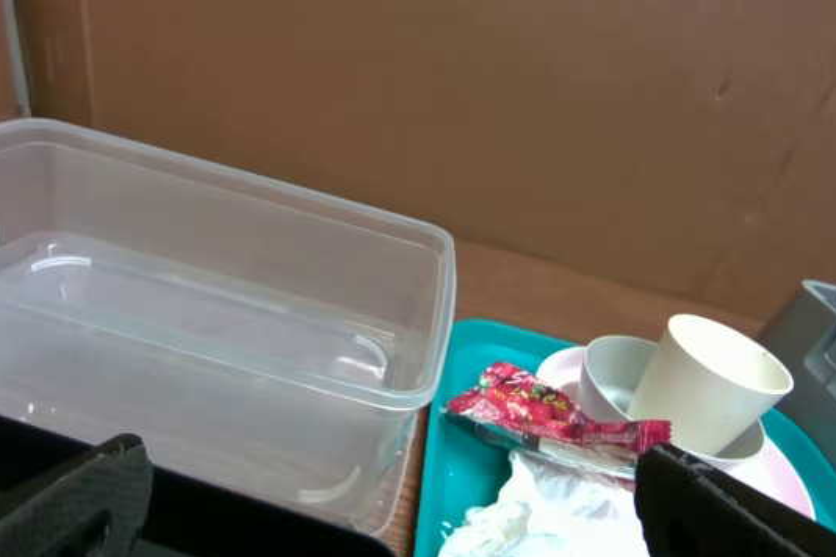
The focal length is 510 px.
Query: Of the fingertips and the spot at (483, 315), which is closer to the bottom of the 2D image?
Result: the fingertips
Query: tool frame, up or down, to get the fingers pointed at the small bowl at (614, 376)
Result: down
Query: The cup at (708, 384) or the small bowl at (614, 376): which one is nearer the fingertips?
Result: the cup
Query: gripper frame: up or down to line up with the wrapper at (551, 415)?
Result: down
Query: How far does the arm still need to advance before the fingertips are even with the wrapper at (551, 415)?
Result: roughly 18.2 cm
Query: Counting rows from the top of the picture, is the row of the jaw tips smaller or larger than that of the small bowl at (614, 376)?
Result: larger
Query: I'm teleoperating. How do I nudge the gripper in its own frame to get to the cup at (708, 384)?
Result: right by 18.6 cm, down by 11.4 cm, forward by 17.3 cm
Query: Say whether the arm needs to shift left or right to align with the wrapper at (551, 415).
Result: right
